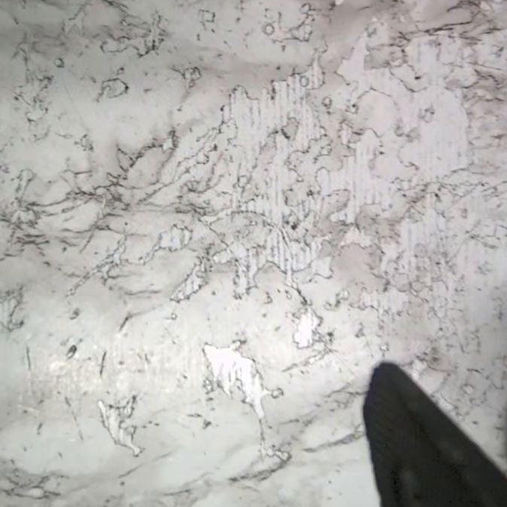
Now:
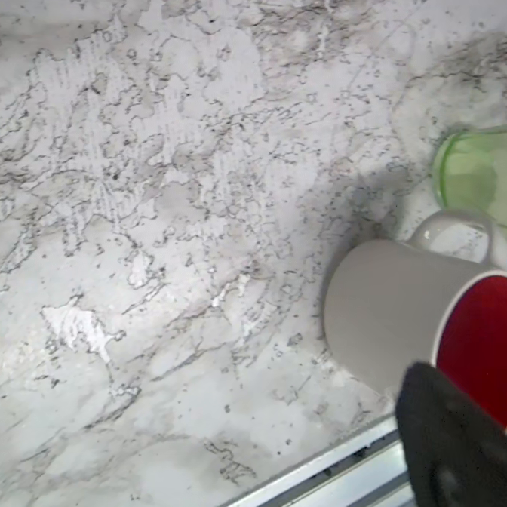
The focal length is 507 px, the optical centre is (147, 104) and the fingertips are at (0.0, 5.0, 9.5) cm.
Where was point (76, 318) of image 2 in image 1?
[236, 364]
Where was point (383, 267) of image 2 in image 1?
out of view
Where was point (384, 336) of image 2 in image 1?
out of view
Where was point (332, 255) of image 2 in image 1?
out of view
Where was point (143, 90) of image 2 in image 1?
[334, 142]
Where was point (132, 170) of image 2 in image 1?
[312, 223]
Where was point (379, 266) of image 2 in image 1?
out of view
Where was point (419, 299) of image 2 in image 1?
out of view
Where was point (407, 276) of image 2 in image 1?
out of view
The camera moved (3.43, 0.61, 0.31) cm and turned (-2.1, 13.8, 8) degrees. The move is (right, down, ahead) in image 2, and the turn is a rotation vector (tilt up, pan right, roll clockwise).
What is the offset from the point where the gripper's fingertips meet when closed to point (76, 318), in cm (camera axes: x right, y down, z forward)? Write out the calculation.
Match in image 1: (236, 364)
Lens distortion: small
Without the rotation = (236, 364) rotated by (2.1, -13.8, -8) degrees = (146, 330)
Shift in x = 146 - 76 = 70 px
Pixels from centre = 146 - 147 = -1 px
Depth = (focal length * move right - pixels from centre * move ahead) / shift = (507 * 3.43 - (-1) * 0.31) / 70 = (1739.01 - (-0.31)) / 70 = 1739.32 / 70 = 24.8 cm
Right of the camera ≈ -3.5 cm
Down from the camera ≈ 9.8 cm
From the fingertips = (right, down, depth) - fingertips = (-3.5, 9.8, 24.8) - (0.0, 5.0, 9.5) = (-3.5, 4.8, 15.3) cm
Between the fingers? no
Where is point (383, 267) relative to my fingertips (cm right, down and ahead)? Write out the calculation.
Match in image 1: out of view, so can't triangulate
Estimated depth ≈ 28.9 cm
Right of the camera ≈ 13.5 cm
Down from the camera ≈ 8.7 cm
From the fingertips = (right, down, depth) - fingertips = (13.5, 8.7, 28.9) - (0.0, 5.0, 9.5) = (13.5, 3.7, 19.4) cm
Between the fingers? no
